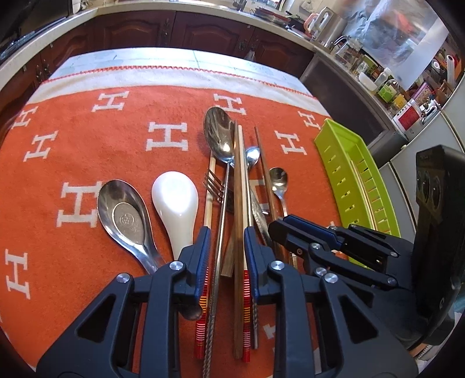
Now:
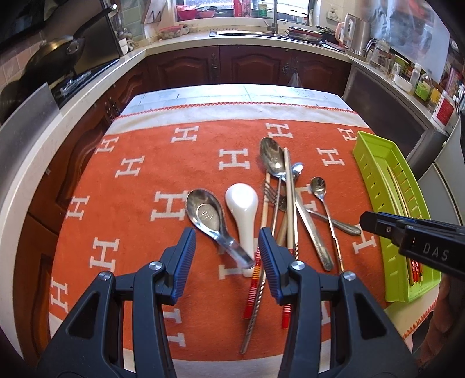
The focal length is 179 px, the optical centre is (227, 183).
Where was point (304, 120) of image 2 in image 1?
[261, 97]
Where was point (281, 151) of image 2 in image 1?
[232, 128]
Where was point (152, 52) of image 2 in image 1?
[103, 12]
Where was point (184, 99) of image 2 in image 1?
[121, 61]
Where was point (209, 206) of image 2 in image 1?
[128, 206]
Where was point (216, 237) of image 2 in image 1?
[139, 255]
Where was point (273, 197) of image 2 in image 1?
[219, 193]
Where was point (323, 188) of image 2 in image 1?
[283, 182]
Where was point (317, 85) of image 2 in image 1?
[274, 66]
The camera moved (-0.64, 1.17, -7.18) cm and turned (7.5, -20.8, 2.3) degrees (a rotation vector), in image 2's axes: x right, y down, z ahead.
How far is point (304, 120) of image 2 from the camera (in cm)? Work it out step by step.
Same point in image 1: (261, 97)
Lens distortion: too large to triangulate
Estimated depth ≈ 35.0 cm
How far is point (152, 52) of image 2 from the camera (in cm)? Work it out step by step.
Same point in image 1: (103, 12)
Lens distortion: too large to triangulate
Estimated depth ≈ 63.1 cm
